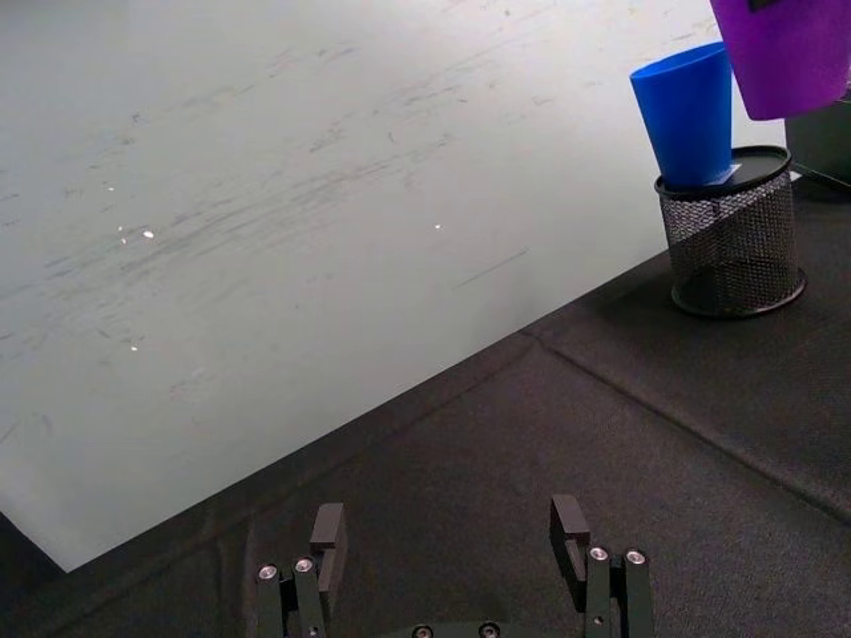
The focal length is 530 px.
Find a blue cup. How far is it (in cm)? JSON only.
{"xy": [684, 92], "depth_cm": 33.0}
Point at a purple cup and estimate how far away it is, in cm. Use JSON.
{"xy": [790, 45], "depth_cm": 26.0}
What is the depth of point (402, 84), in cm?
62.6
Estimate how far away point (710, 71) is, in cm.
32.1
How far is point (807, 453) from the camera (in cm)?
25.7
